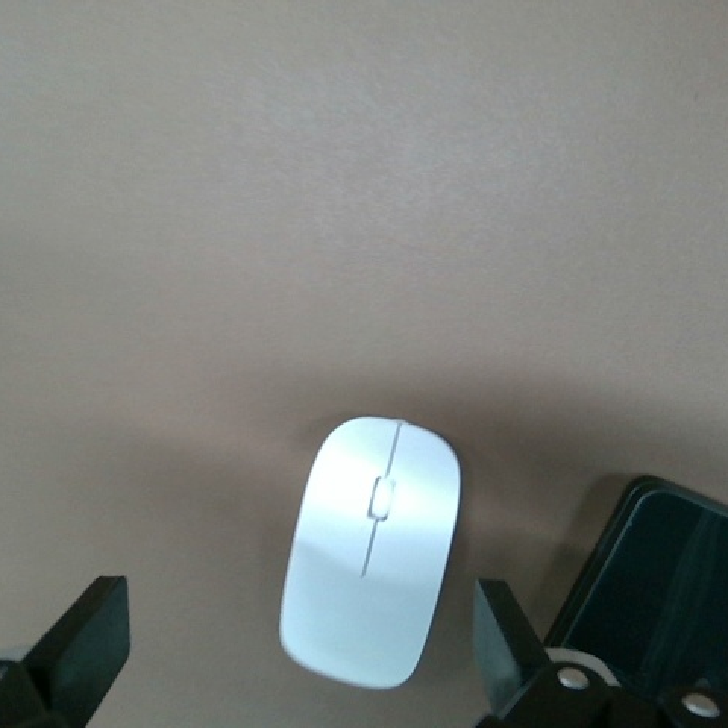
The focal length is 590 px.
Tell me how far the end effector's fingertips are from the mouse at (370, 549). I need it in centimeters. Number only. 6.2
